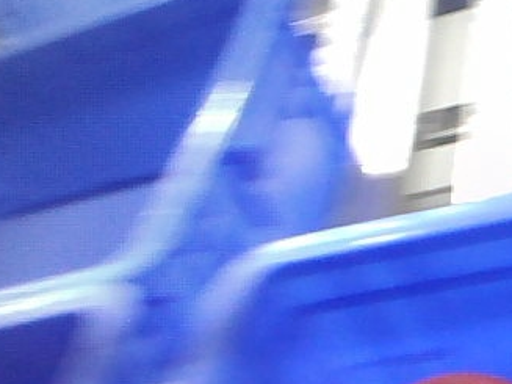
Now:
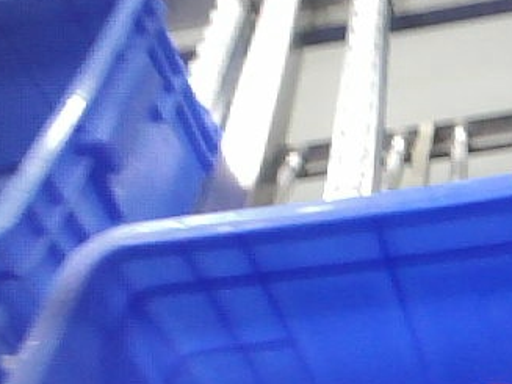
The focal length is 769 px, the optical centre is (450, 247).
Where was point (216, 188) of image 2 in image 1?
[353, 182]
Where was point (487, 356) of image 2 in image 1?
out of view
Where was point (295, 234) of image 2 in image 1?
[454, 240]
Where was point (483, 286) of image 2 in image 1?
out of view
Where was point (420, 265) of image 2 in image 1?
out of view
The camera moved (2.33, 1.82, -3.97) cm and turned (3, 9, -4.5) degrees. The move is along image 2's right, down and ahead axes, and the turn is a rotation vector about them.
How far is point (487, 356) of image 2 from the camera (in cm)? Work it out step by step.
Match in image 1: out of view, so can't triangulate
Estimated depth ~ 42.3 cm
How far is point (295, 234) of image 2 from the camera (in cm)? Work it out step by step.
Match in image 1: (454, 240)
Lens distortion: small
With the camera's turn undone = (454, 240) rotated by (-3, -9, 4.5) degrees = (331, 276)
Disparity in y = 276 - 234 = 42 px
Pixels from centre = 276 - 247 = 29 px
Depth = (focal length * move down - pixels from centre * move ahead) / disparity = (769 * 1.82 - 29 * (-3.97)) / 42 = (1399.58 - (-115.13)) / 42 = 1514.71 / 42 = 36.1 cm
